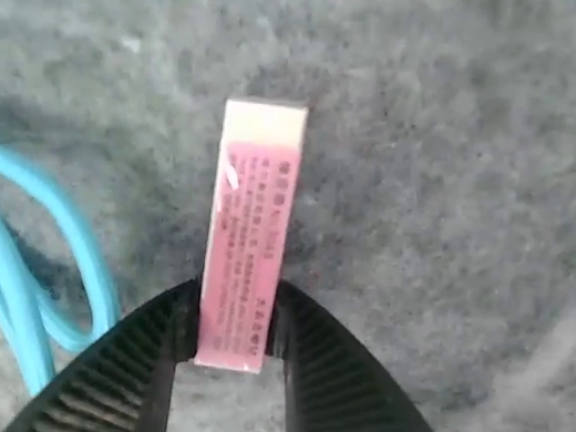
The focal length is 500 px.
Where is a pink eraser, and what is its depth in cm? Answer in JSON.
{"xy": [249, 248], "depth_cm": 10.7}
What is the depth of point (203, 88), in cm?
10.9
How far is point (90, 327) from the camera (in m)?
0.13
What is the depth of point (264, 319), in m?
0.11
